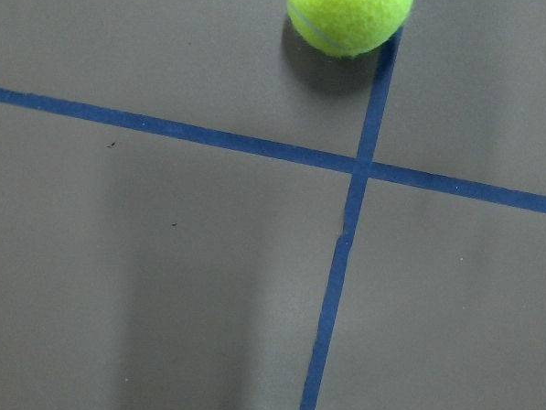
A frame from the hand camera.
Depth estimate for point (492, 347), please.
Maybe 26.5 centimeters.
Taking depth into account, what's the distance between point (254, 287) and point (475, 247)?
Somewhere around 14.1 centimeters.
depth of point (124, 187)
Depth: 27.8 centimeters.
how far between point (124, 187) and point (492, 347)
Looks like 25.7 centimeters.
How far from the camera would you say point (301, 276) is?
It's roughly 27.3 centimeters from the lens.
